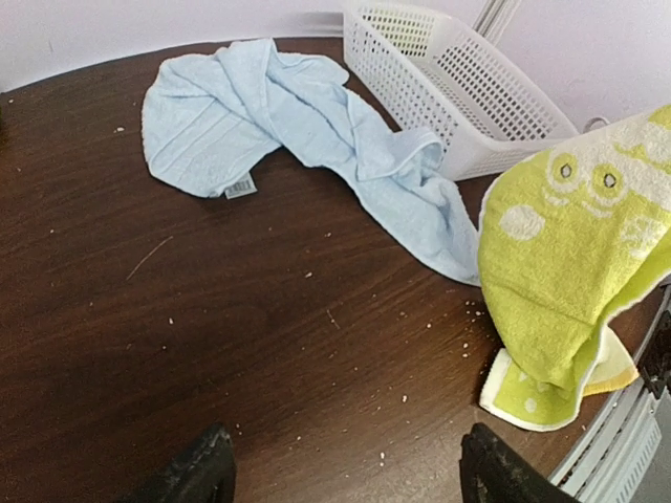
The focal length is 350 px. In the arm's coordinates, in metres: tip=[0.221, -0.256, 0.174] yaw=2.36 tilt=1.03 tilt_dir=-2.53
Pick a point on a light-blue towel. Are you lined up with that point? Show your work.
Light-blue towel: pixel (217, 110)
Where the gripper would land if it went straight down: (283, 454)
Error right in the picture ~ -0.115 m
Error up in the picture ~ 0.334 m
Picture right, in the arm's axes = (cos(yaw), sin(yaw)) = (cos(2.36), sin(2.36)) = (-0.710, 0.704)
Picture up, in the arm's axes = (-sin(yaw), cos(yaw)) = (-0.704, -0.710)
Move = error right * picture right + error up * picture up = -0.115 * (-0.710, 0.704) + 0.334 * (-0.704, -0.710) = (-0.153, -0.318) m
Goal = tip + move = (0.221, -0.256) + (-0.153, -0.318) = (0.068, -0.574) m
Length of the move = sqrt((-0.153)**2 + (-0.318)**2) = 0.353 m
Lined up (within 0.02 m)? 0.353 >= 0.02, so no
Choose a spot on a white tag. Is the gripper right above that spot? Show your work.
White tag: pixel (243, 188)
Where the gripper would land if it went straight down: (283, 454)
Error right in the picture ~ -0.061 m
Error up in the picture ~ 0.230 m
Picture right, in the arm's axes = (cos(yaw), sin(yaw)) = (cos(2.36), sin(2.36)) = (-0.710, 0.704)
Picture up, in the arm's axes = (-sin(yaw), cos(yaw)) = (-0.704, -0.710)
Move = error right * picture right + error up * picture up = -0.061 * (-0.710, 0.704) + 0.230 * (-0.704, -0.710) = (-0.119, -0.206) m
Goal = tip + move = (0.221, -0.256) + (-0.119, -0.206) = (0.102, -0.462) m
Length of the move = sqrt((-0.119)**2 + (-0.206)**2) = 0.238 m
Lined up (within 0.02 m)? 0.238 >= 0.02, so no
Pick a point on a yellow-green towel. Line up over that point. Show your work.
Yellow-green towel: pixel (577, 219)
Where the gripper would land if it went straight down: (283, 454)
Error right in the picture ~ 0.178 m
Error up in the picture ~ 0.140 m
Picture right, in the arm's axes = (cos(yaw), sin(yaw)) = (cos(2.36), sin(2.36)) = (-0.710, 0.704)
Picture up, in the arm's axes = (-sin(yaw), cos(yaw)) = (-0.704, -0.710)
Move = error right * picture right + error up * picture up = 0.178 * (-0.710, 0.704) + 0.140 * (-0.704, -0.710) = (-0.225, 0.026) m
Goal = tip + move = (0.221, -0.256) + (-0.225, 0.026) = (-0.004, -0.230) m
Length of the move = sqrt((-0.225)**2 + 0.026**2) = 0.226 m
Lined up to begin with (within 0.02 m)? 0.226 >= 0.02, so no
